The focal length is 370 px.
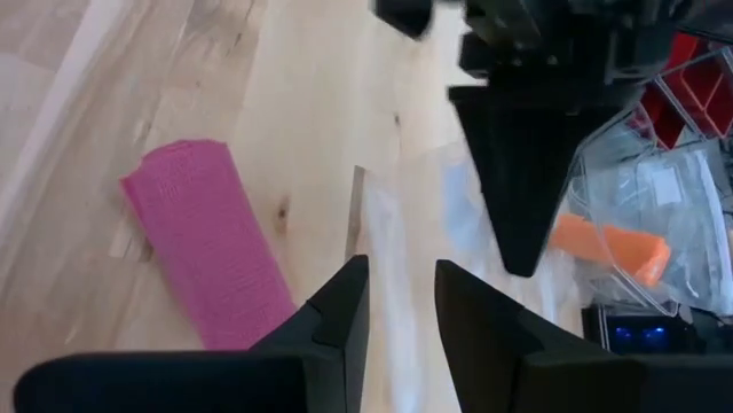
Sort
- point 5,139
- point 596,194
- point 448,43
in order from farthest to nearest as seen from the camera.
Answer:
point 596,194 > point 448,43 > point 5,139

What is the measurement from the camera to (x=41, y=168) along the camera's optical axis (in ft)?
0.54

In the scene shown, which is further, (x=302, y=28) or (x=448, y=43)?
(x=448, y=43)

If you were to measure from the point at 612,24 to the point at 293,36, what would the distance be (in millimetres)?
218

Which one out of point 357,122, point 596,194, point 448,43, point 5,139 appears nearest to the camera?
point 5,139

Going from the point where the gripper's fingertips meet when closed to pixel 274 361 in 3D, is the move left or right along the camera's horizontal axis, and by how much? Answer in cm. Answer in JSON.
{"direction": "left", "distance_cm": 1.9}

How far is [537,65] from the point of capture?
118 mm

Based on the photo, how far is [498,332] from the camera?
0.07 meters

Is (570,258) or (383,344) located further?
(570,258)

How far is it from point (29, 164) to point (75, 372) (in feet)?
0.59

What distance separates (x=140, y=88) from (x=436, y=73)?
10.45 inches

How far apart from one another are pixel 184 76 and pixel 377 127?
14.5cm

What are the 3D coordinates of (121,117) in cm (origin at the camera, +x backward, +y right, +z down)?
(-18.9, -12.7, -4.6)

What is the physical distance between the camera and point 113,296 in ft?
0.56

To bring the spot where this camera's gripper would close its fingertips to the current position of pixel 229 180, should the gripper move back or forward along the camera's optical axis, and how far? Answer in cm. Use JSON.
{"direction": "forward", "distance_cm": 7.7}

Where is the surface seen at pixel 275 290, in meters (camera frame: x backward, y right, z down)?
(-0.195, -0.049, 0.044)

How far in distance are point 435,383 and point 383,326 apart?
6.8cm

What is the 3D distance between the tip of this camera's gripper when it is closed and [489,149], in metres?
0.06

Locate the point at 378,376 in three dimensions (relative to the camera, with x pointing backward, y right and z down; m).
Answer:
(-0.254, 0.007, 0.116)

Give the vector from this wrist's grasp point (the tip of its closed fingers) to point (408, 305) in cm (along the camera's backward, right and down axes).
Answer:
(-17.5, 2.0, 5.6)

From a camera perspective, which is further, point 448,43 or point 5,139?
point 448,43

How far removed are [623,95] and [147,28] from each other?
232 millimetres

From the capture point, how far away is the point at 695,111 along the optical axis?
8.163ft

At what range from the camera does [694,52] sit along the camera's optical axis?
216.0 centimetres

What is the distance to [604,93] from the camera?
11.1cm

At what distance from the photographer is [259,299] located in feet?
0.62

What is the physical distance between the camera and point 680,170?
38.1cm
